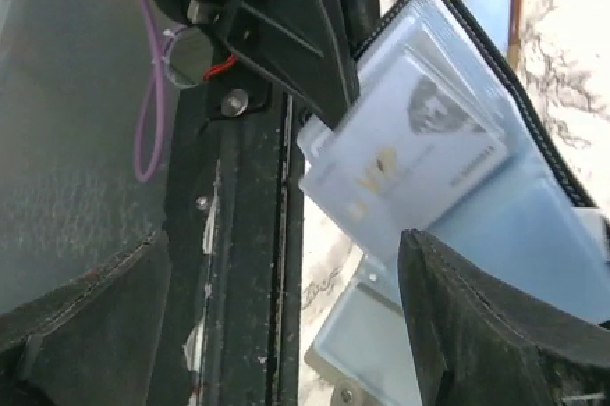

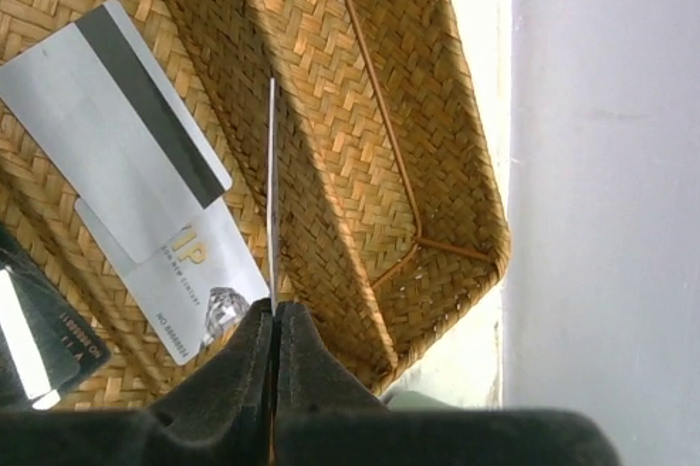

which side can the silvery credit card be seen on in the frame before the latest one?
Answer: right
